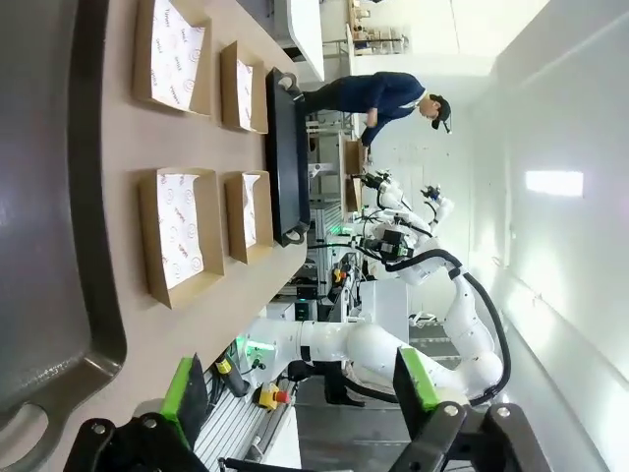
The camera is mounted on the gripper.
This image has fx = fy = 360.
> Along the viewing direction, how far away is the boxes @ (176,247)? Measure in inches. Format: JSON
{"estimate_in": 16.1}
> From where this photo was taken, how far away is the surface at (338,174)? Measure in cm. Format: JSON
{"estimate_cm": 245.7}
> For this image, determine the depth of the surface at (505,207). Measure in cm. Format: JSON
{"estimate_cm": 342.3}
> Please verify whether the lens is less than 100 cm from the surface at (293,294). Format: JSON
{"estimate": false}
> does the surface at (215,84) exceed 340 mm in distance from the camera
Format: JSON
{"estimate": true}
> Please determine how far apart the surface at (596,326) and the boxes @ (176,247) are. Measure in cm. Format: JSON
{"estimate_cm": 267.2}
